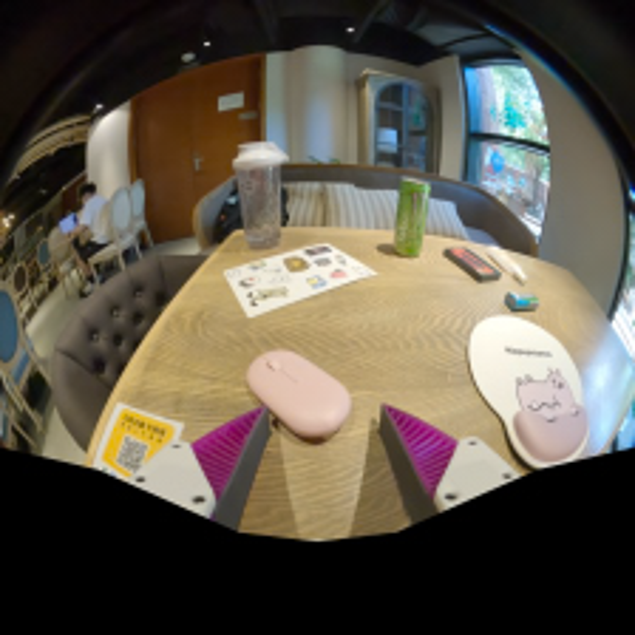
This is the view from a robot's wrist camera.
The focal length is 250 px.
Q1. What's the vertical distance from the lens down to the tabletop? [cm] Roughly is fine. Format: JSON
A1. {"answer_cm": 19}

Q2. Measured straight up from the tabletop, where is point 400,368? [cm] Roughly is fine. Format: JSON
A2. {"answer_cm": 0}

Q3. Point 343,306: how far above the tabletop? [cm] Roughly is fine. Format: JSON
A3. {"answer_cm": 0}

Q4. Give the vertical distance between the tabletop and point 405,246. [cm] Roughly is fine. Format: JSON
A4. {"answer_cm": 2}

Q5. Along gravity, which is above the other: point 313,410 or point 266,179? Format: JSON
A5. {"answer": "point 266,179"}

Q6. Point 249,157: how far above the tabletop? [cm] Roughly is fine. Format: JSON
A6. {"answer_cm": 19}

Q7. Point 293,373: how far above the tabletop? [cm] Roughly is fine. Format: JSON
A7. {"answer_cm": 2}

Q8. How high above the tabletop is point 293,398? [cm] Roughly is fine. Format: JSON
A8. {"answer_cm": 2}

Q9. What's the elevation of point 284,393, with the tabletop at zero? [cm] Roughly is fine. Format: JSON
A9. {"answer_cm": 2}

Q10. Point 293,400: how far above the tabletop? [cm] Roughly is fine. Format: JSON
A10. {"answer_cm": 2}

